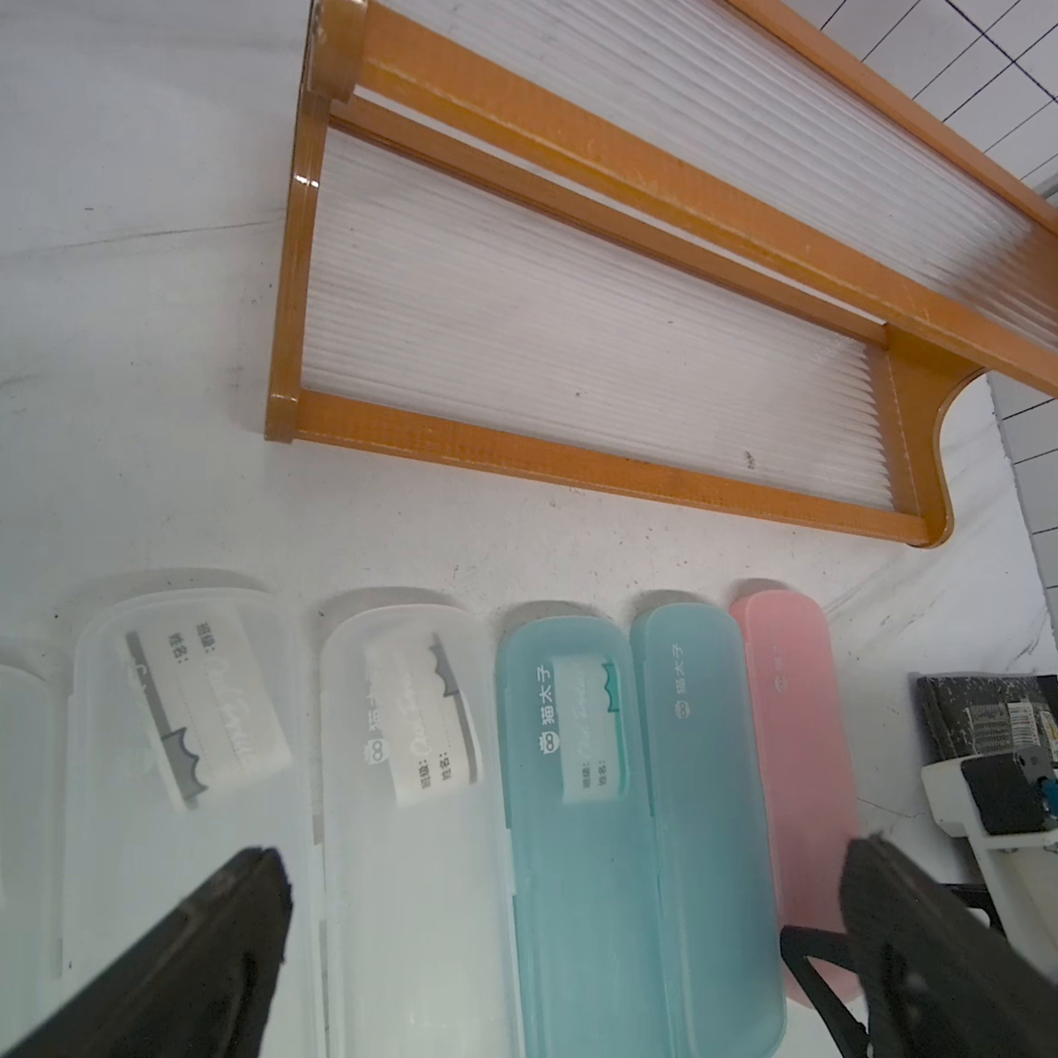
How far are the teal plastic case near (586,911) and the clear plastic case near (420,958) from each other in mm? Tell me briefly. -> Straight line: 78mm.
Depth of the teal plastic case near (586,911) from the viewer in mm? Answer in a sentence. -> The teal plastic case near (586,911) sits about 278mm away.
